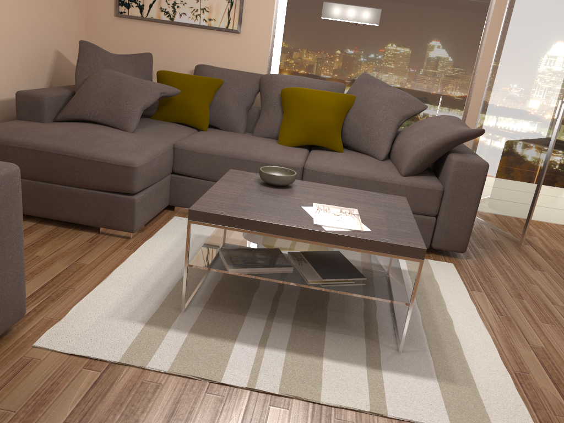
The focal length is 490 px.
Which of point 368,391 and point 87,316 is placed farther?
point 87,316

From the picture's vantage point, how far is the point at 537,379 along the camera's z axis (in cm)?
232

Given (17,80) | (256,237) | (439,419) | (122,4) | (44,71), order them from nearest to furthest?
(439,419) < (256,237) < (17,80) < (44,71) < (122,4)

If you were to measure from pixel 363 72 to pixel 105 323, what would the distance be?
138 inches

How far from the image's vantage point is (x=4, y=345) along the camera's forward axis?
2.06 m

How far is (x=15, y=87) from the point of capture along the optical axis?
403cm

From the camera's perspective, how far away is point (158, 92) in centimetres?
387

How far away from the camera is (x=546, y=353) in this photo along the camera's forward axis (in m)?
2.56

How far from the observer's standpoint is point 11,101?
4.01 m

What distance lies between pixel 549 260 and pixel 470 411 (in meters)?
2.35

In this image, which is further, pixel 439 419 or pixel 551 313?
pixel 551 313

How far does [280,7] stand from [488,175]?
8.30ft

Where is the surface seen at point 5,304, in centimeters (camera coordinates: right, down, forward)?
(-113, 38, 200)

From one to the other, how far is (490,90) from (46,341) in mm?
4211

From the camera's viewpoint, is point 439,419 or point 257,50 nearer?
point 439,419

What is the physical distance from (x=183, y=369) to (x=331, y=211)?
1052 millimetres

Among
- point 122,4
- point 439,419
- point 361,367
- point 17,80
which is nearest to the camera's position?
point 439,419

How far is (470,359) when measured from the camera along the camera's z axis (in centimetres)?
240

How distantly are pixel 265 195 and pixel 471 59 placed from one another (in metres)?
3.01

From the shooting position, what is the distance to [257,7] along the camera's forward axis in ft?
15.3

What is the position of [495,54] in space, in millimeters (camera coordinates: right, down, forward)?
(1976, -1447, 4511)

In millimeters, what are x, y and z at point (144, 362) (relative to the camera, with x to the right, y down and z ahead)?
(-581, 634, 2057)

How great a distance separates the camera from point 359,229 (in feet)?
7.55
